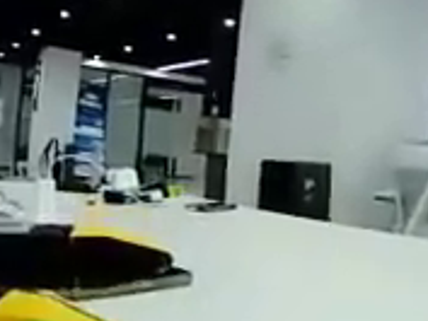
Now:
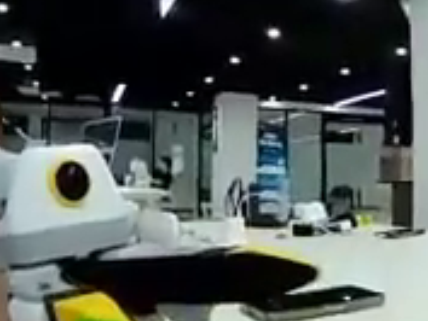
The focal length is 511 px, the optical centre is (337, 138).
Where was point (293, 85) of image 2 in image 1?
[118, 46]
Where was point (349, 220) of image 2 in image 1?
[160, 190]
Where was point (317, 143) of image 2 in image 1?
[137, 107]
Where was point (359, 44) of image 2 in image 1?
[189, 11]
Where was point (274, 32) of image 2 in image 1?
out of view
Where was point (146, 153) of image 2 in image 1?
out of view
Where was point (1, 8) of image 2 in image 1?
out of view
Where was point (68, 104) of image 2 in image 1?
out of view
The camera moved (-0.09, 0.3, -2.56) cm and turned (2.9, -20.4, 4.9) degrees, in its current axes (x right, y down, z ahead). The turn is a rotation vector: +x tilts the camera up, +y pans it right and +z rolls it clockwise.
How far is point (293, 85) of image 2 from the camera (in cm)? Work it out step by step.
Same point in image 1: (118, 46)
Lens distortion: too large to triangulate
Depth ≈ 542.8 cm
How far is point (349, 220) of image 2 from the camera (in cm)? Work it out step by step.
Same point in image 1: (160, 190)
Lens distortion: too large to triangulate
Depth ≈ 143.8 cm
